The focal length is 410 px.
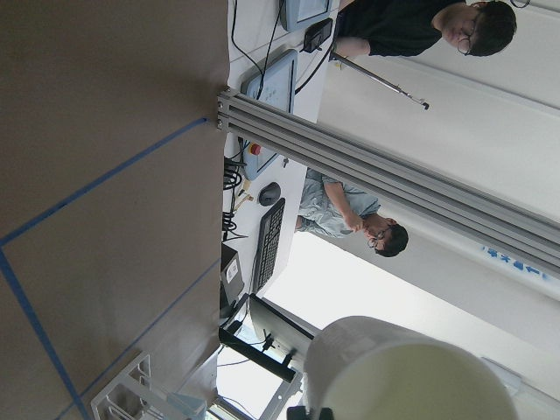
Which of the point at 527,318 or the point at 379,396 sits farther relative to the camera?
the point at 527,318

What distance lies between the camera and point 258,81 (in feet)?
2.954

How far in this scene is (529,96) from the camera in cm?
215.8

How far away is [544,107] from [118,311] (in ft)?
7.643

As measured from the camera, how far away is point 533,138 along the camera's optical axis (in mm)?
2262

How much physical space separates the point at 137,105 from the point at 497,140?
237.0 centimetres

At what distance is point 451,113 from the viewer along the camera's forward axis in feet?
7.928

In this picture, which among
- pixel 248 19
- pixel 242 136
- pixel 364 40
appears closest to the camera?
pixel 242 136

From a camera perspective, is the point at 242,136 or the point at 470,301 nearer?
the point at 242,136

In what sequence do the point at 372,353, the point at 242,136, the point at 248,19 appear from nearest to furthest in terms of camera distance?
the point at 372,353 → the point at 242,136 → the point at 248,19

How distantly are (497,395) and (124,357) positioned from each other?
71.7 cm

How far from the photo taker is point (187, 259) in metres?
0.811

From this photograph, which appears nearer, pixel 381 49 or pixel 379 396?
pixel 379 396

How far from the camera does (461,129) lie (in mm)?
2437

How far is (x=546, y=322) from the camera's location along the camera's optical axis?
226.9cm

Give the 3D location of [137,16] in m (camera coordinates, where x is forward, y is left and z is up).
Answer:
(0.454, 0.160, 0.220)

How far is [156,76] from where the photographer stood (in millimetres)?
519

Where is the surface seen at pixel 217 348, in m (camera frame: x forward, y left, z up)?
(1.247, 0.193, -0.418)

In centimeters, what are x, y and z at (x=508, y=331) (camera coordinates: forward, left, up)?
(222.3, -125.1, -65.2)

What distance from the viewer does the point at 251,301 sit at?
1205 mm

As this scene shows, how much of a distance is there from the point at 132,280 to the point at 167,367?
0.397m

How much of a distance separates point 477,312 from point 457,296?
0.134 meters

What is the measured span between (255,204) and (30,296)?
833 mm
